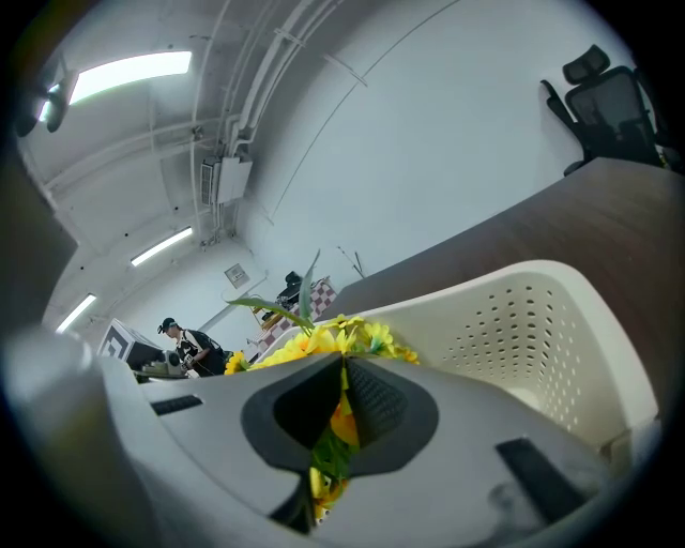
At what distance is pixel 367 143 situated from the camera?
1319 mm

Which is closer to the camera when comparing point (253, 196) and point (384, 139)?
point (384, 139)

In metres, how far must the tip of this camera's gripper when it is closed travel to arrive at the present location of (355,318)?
0.07

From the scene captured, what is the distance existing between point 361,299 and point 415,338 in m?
0.46

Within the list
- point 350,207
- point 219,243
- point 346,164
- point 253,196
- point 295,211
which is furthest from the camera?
point 219,243

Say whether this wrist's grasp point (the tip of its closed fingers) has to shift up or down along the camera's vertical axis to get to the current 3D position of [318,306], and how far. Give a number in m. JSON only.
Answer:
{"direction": "down", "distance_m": 0.303}

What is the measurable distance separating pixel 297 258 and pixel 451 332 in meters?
3.03

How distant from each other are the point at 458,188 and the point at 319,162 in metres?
1.51

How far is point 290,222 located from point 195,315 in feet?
10.36

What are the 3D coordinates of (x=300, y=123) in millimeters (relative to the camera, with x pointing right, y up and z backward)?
(-513, 1761, -1497)

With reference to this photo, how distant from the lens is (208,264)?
3325mm

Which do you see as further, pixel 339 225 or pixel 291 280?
pixel 291 280

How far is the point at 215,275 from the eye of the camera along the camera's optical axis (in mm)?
3387

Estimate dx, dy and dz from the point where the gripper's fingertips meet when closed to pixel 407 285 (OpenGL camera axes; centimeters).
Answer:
(19.2, 1.1, -33.9)

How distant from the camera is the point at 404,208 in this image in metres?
1.50

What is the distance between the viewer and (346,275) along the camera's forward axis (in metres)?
2.49

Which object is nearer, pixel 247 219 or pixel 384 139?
pixel 384 139

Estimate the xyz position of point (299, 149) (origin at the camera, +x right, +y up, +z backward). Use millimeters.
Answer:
(-554, 1530, -1713)

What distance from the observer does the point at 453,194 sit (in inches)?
46.51

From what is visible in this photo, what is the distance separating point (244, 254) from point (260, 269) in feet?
1.97

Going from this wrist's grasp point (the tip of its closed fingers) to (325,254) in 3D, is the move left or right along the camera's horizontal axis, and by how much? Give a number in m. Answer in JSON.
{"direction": "left", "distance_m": 0.262}

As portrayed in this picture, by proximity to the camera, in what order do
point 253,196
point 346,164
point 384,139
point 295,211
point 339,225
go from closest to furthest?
point 384,139, point 346,164, point 339,225, point 295,211, point 253,196

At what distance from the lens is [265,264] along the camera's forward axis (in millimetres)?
3896

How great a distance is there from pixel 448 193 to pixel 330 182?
1.28m

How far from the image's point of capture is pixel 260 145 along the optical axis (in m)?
1.95

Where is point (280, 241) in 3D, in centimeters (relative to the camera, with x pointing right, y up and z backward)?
(-119.5, 56.7, -296.0)

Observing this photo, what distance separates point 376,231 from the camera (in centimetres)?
182.1
